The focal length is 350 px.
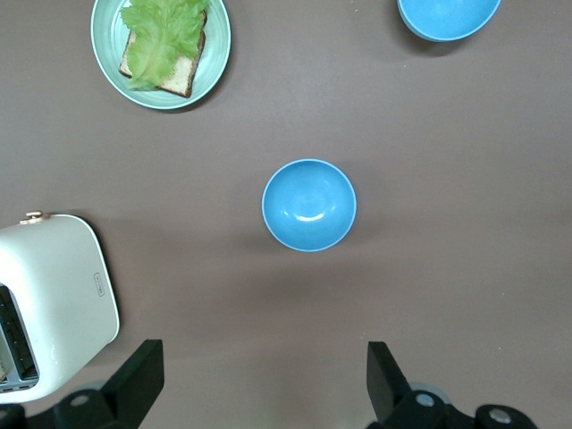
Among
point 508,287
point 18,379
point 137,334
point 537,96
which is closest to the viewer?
point 18,379

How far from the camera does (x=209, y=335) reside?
599 mm

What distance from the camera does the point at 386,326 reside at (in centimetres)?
58.3

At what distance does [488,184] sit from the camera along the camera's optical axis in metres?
0.533

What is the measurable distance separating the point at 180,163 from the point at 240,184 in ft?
0.328

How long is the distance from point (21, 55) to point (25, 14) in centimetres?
5.8

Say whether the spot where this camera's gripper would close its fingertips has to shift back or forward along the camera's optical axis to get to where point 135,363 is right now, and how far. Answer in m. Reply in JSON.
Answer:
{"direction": "back", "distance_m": 0.038}

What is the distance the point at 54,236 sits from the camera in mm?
483

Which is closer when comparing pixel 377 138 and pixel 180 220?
pixel 377 138

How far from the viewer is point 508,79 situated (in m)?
0.504

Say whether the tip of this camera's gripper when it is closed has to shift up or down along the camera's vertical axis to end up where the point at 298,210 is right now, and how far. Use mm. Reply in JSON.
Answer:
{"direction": "up", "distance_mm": 74}

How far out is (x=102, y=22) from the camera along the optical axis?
0.495m

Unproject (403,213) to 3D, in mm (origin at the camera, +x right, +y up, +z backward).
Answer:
(181, 8, -546)

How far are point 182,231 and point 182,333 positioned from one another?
0.603 ft

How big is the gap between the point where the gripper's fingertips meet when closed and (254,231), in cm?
40.2

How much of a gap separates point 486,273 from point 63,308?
0.630m

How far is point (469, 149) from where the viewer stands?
0.524 m

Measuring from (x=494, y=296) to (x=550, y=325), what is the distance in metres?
0.109

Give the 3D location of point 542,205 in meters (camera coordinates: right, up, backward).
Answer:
(0.395, 0.021, -0.535)

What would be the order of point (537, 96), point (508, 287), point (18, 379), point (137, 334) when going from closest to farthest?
point (18, 379), point (537, 96), point (508, 287), point (137, 334)

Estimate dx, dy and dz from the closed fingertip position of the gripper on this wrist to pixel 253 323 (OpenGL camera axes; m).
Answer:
(-0.050, -0.118, -0.427)

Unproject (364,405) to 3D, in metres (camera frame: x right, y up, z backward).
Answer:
(0.134, -0.334, -0.614)

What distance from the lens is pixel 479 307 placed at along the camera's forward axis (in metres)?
0.571

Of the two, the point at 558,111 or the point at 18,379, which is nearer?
the point at 18,379

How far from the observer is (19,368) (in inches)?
17.61

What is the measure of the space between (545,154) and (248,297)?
1.691ft

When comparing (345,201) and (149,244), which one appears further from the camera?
(149,244)
